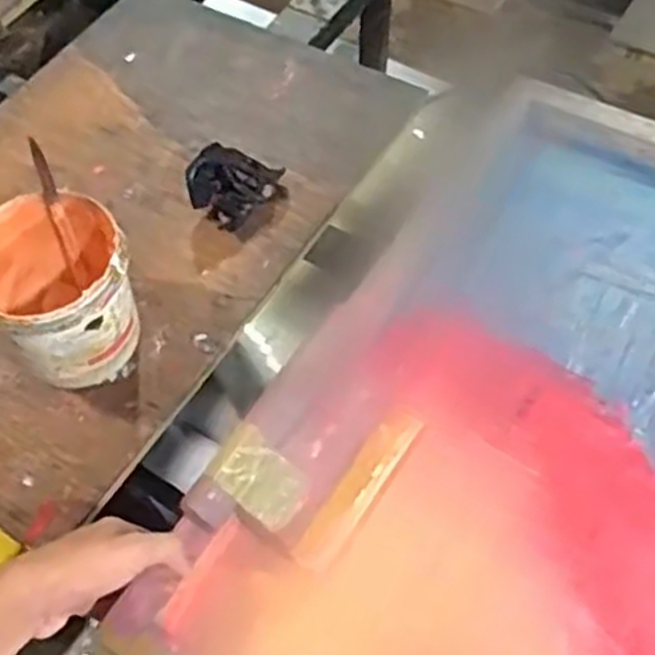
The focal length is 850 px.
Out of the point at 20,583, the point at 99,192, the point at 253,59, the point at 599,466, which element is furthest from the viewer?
the point at 253,59

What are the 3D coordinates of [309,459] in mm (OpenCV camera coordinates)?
(-14, 97, 623)

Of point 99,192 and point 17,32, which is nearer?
point 99,192

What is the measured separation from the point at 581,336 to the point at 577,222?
12.3 centimetres

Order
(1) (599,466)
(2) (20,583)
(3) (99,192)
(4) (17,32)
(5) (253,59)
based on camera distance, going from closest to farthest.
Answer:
1. (2) (20,583)
2. (1) (599,466)
3. (3) (99,192)
4. (5) (253,59)
5. (4) (17,32)

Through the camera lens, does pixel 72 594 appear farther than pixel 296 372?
No

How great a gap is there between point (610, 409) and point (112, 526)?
39.9cm

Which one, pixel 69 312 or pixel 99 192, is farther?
pixel 99 192

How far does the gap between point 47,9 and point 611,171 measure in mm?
2072

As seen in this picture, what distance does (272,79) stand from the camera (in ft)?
3.043

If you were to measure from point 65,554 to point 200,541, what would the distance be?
0.107 meters

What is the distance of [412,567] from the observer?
631mm

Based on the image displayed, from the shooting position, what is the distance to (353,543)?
2.070 feet

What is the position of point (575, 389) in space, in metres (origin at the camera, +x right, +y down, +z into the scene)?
(0.199, 0.049, 0.705)

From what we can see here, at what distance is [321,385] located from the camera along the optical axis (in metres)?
0.654

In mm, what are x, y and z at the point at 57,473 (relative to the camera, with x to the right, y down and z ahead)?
(-222, 120, 686)

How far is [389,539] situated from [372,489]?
3.9 cm

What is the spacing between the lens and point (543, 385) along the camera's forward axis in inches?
27.78

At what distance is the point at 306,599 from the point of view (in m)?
0.612

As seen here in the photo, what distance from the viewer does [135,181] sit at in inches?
34.15

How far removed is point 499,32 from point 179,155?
1482mm

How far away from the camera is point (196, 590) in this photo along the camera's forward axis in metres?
0.613

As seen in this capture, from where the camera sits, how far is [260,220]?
0.818 m
